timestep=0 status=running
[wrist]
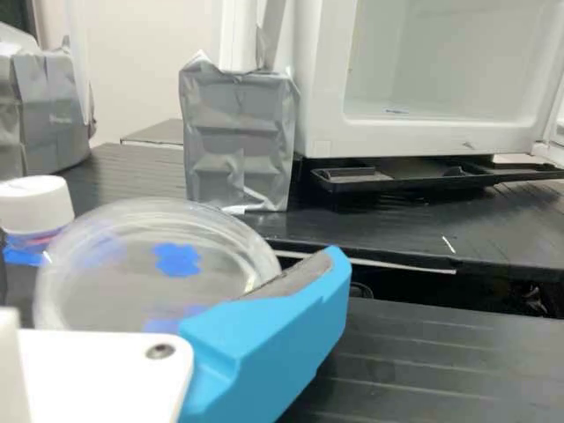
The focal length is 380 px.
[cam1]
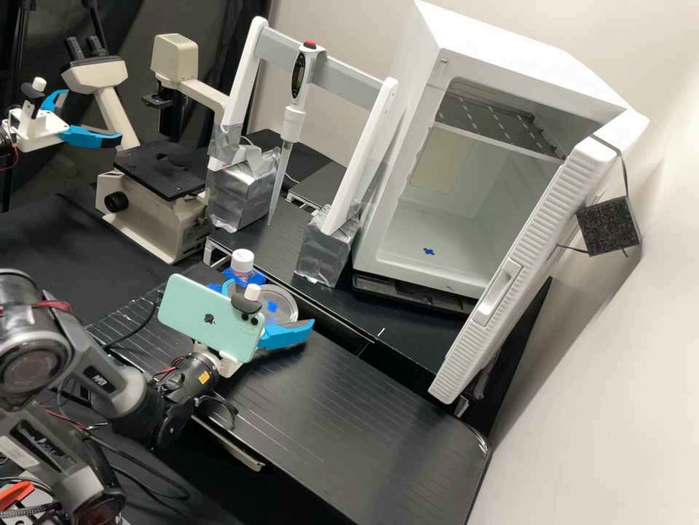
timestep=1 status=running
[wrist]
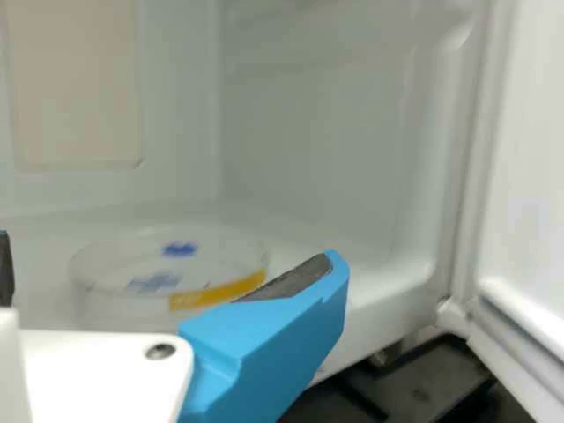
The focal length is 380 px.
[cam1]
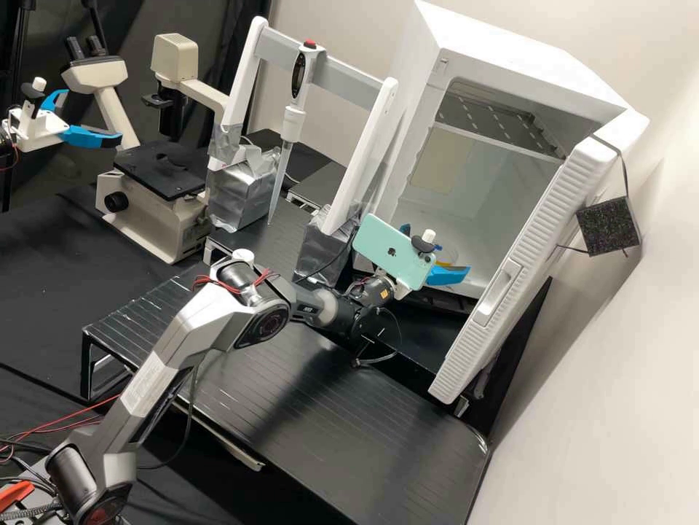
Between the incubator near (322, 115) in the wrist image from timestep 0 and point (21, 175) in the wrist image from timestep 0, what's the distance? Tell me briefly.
277 mm
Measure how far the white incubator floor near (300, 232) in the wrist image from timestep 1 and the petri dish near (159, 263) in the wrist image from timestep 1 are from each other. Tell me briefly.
About 116 mm, straight-line.
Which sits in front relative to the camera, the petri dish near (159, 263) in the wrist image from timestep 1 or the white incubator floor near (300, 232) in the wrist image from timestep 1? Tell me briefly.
The petri dish is closer to the camera.
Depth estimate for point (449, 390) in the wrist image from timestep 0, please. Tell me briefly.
Estimated at 155 mm.
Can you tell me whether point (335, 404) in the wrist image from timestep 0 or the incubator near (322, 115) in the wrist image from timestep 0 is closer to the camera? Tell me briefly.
That would be point (335, 404) in the wrist image from timestep 0.
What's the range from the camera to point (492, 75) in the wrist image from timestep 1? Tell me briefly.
Depth: 194 mm.
